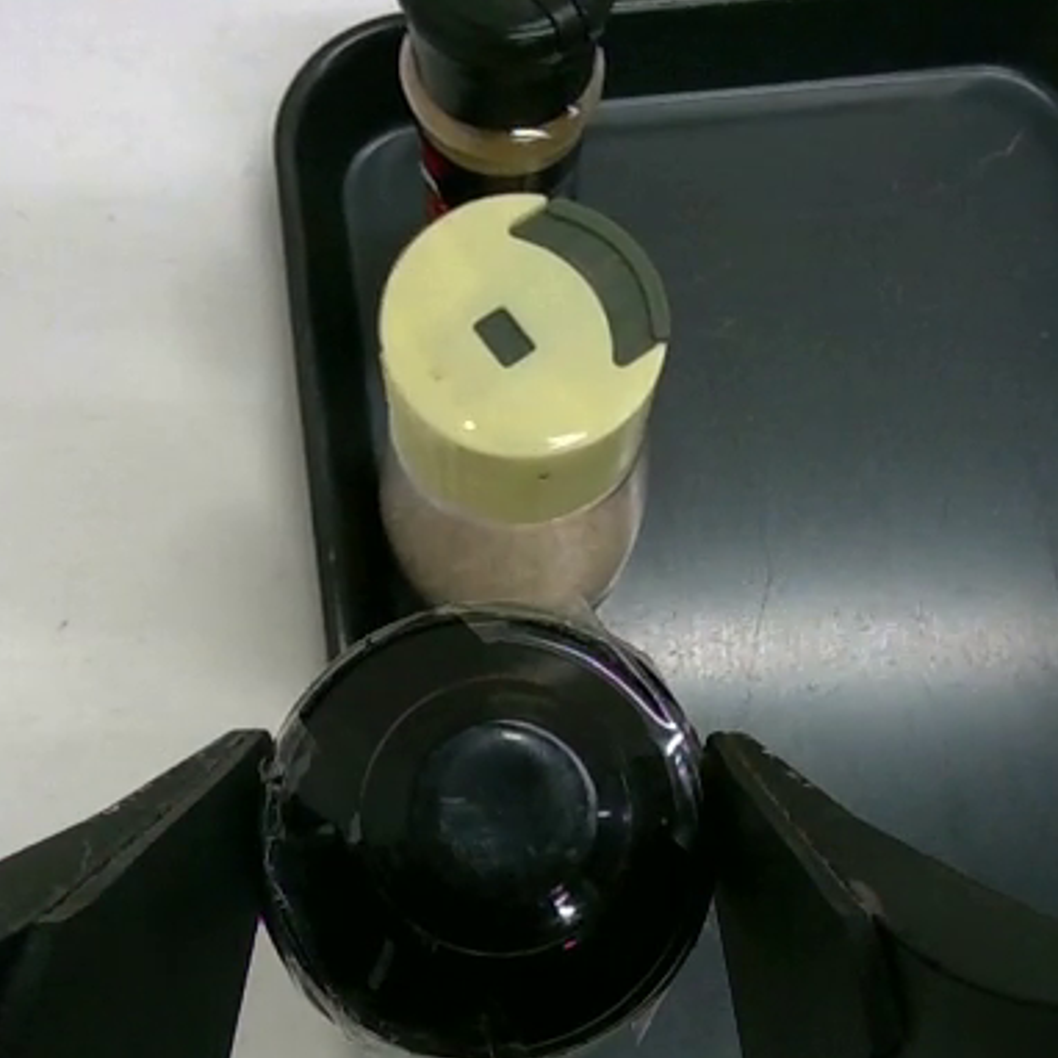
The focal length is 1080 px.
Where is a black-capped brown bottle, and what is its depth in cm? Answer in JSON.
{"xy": [502, 56], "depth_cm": 18.9}
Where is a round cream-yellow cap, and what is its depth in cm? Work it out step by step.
Pixel: (522, 325)
Opposite edges: (524, 195), (524, 522)
Span in pixels = 522 − 195 = 327 px
Real span ≈ 5.4 cm
Depth = focal length × real span ÷ span in pixels = 1080 × 5.4 ÷ 327 = 17.8 cm
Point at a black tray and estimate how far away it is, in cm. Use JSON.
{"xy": [976, 555], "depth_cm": 28.2}
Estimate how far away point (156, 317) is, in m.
0.28
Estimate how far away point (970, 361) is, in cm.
29.3
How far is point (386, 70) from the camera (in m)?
0.28
